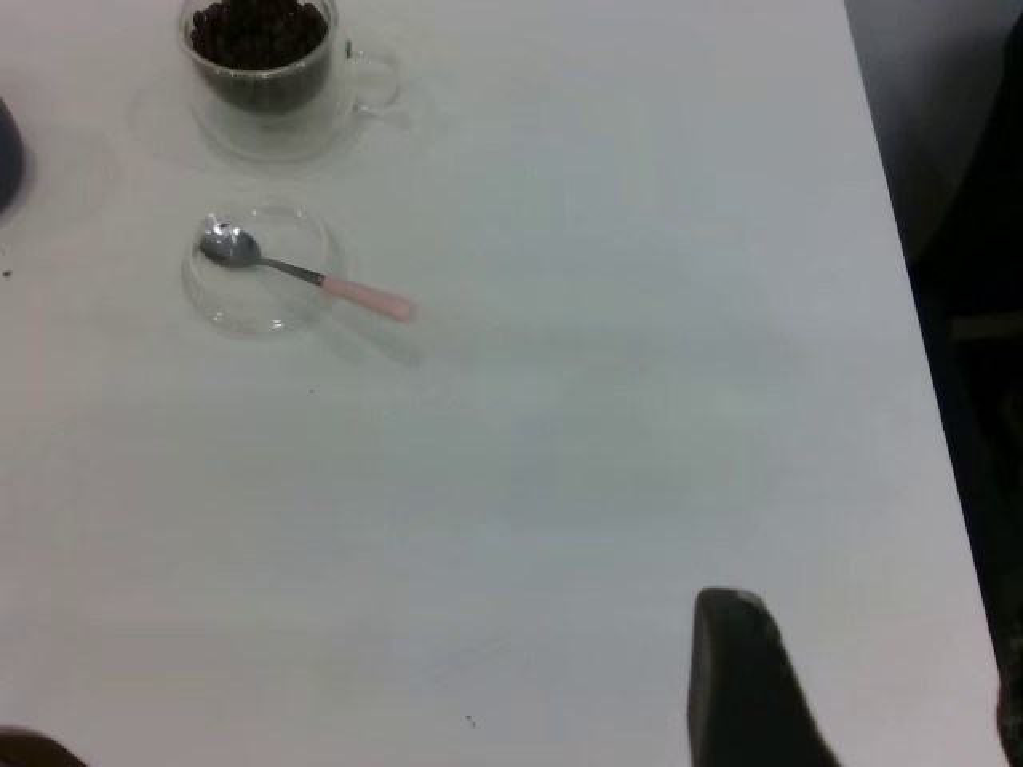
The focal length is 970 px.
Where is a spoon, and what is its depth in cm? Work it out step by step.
Pixel: (229, 246)
Opposite edges: (204, 236), (407, 321)
Apparent span = √((407 - 204)² + (321 - 236)²) = 220 px
Real span ≈ 12.8 cm
Distance from the camera = focal length · real span / apparent span = 970 · 12.8 / 220 = 56.4 cm
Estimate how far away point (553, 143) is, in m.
0.608
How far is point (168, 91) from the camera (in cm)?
60.9
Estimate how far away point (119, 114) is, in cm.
59.8
